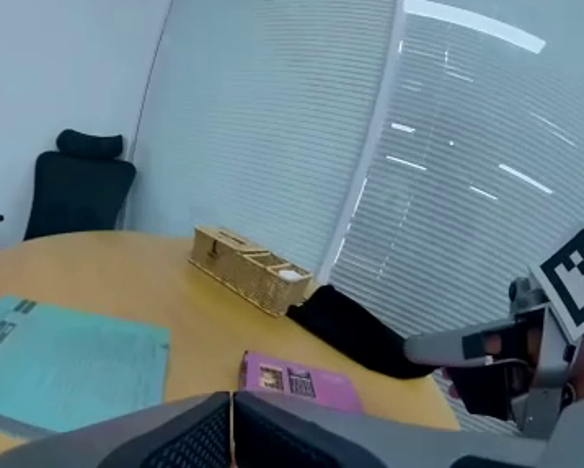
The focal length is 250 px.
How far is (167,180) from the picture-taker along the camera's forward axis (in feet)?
3.309

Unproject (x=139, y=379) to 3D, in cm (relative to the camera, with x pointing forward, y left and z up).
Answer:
(18.1, 14.4, -14.1)

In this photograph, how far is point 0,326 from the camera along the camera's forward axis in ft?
0.439

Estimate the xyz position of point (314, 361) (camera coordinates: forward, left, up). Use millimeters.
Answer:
(383, -44, -210)

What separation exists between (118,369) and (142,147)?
46.40 inches

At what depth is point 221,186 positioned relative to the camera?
929 millimetres

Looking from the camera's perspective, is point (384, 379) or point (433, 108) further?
point (433, 108)

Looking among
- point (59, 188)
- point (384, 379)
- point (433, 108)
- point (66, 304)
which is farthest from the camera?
point (59, 188)

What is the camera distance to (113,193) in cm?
95.4

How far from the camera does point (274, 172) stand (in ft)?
2.838

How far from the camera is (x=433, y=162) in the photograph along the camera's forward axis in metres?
0.726

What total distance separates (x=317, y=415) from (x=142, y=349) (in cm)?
23.8

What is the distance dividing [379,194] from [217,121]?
0.650 m

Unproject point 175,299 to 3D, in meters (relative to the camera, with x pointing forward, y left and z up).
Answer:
(0.400, 0.210, -0.117)

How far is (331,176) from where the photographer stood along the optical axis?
81.1 centimetres

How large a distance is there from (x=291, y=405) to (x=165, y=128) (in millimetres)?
1211

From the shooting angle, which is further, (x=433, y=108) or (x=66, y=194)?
(x=66, y=194)

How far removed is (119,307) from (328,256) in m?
0.640

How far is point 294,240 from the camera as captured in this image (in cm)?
85.7

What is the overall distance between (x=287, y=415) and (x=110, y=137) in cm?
139.3

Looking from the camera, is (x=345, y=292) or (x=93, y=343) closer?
(x=93, y=343)

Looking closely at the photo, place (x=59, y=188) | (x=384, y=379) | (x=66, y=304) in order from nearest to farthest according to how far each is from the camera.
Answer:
(x=66, y=304) < (x=384, y=379) < (x=59, y=188)

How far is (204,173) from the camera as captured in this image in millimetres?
948
